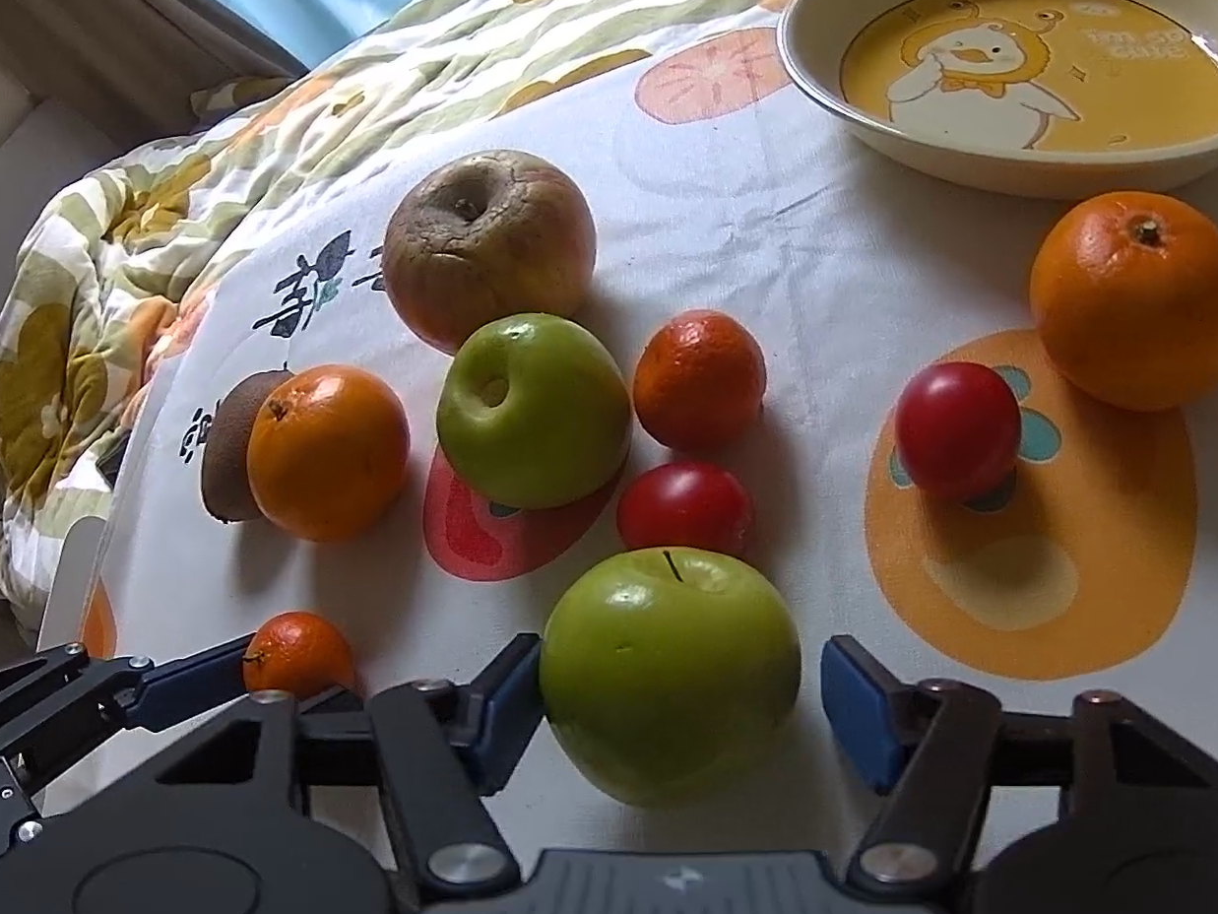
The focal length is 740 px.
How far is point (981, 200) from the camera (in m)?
0.215
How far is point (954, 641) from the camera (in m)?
0.158
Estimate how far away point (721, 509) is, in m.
0.174
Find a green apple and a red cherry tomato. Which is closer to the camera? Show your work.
Green apple: pixel (673, 655), depth ≈ 11.7 cm
Red cherry tomato: pixel (957, 415), depth ≈ 15.9 cm
Comparison: 11.7 < 15.9
Closer: green apple
